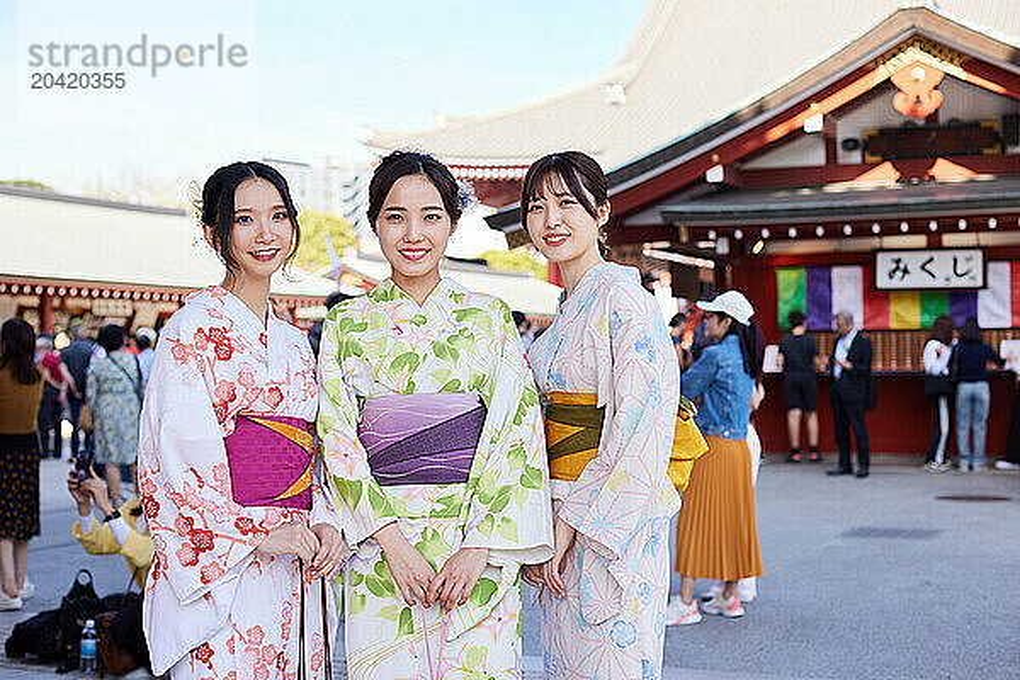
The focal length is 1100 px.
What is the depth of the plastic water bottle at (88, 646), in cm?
491.8
